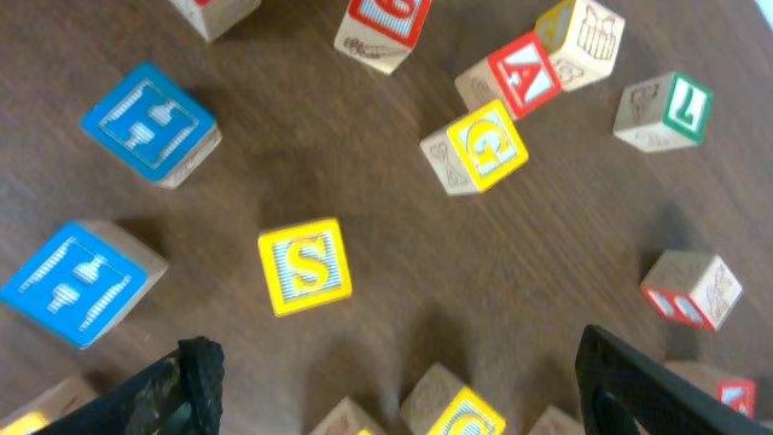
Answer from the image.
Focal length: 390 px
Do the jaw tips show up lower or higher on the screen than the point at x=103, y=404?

Higher.

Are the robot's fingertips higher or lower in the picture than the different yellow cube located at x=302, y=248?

Lower.

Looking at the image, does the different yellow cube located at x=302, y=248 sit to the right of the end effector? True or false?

False.

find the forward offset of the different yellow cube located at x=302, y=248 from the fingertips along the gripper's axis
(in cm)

6

